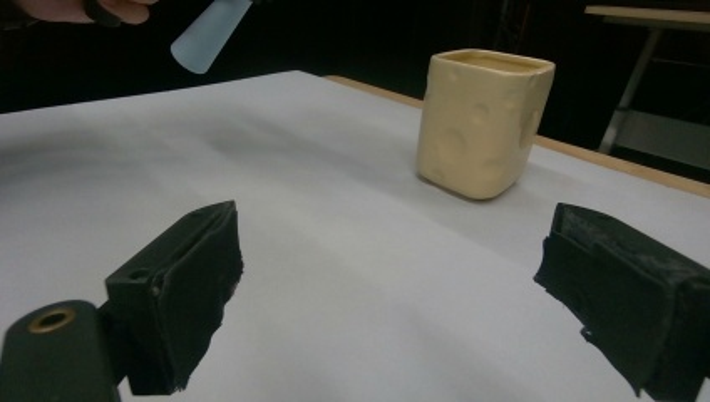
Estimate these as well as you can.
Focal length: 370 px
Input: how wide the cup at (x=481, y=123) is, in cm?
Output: 10
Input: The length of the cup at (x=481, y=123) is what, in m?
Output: 0.14
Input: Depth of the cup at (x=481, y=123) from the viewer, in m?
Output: 0.28
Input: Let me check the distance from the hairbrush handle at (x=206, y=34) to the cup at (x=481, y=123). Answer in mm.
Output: 219
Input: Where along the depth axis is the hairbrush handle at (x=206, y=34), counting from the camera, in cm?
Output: 27
